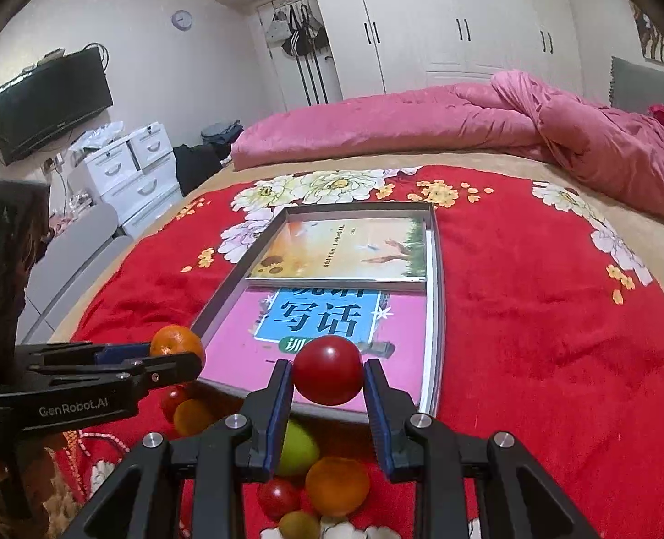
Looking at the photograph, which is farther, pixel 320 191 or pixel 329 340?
pixel 320 191

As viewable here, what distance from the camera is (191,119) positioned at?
1884 mm

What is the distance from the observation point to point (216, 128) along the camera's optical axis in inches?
78.91

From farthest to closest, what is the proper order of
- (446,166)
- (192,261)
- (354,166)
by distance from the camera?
(354,166) → (446,166) → (192,261)

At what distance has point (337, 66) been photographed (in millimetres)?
2111

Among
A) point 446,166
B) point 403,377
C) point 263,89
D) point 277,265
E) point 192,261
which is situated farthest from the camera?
point 263,89

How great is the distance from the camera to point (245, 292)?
323 mm

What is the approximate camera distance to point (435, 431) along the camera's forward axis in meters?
0.066

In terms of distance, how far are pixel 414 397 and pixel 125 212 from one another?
4.912 feet

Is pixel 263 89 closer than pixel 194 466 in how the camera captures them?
No

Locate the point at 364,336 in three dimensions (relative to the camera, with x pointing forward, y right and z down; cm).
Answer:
(24.1, 2.9, 5.9)

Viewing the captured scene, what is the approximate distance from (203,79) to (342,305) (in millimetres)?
2665

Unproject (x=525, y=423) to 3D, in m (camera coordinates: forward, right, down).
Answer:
(0.142, 0.139, 0.105)

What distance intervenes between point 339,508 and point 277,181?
0.579 meters

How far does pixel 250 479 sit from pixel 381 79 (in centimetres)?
276.4

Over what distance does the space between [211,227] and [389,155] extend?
0.459 metres

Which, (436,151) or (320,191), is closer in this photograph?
(320,191)

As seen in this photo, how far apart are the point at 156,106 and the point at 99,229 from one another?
1.206 metres

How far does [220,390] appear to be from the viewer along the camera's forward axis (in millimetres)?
186

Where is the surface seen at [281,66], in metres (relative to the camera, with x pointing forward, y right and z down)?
(2.677, -0.584, -2.449)

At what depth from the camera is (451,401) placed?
17.5cm

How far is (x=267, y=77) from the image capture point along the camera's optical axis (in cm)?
278.3

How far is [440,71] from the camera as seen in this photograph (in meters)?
1.897
